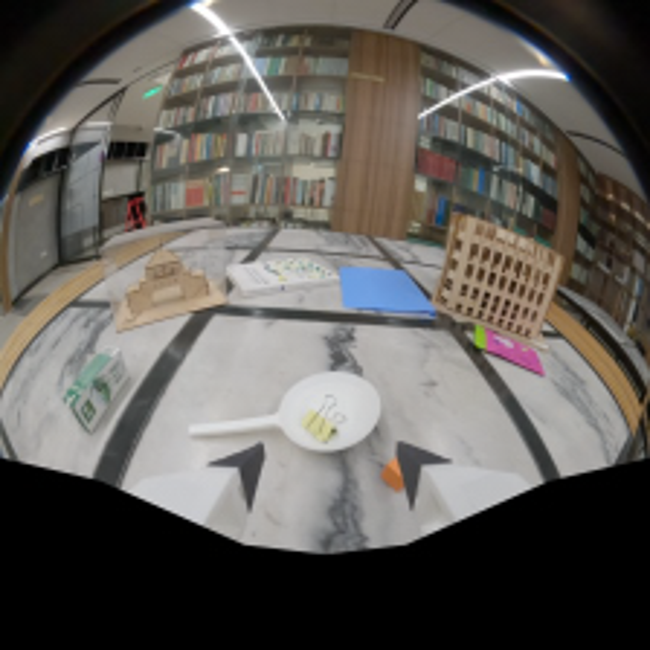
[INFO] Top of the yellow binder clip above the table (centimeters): 4.1
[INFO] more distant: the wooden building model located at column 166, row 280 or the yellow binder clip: wooden building model
